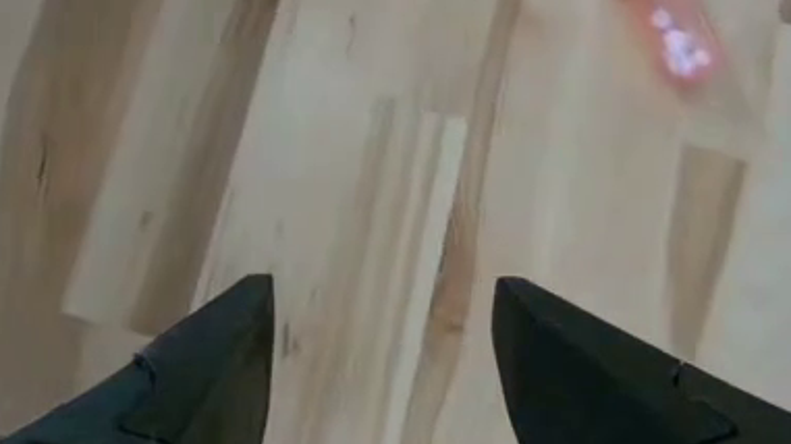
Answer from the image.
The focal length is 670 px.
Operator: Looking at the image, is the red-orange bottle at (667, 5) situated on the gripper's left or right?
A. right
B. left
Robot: A
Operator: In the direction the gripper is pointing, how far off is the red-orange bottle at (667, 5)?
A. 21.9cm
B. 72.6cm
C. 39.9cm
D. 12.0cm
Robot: A
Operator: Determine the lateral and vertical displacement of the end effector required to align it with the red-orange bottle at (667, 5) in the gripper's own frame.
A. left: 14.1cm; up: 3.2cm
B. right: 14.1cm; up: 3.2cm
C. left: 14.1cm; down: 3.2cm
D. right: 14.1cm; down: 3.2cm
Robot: B
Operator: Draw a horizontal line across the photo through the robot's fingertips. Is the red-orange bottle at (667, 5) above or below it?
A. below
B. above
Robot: B
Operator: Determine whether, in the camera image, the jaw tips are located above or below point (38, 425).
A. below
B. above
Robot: B
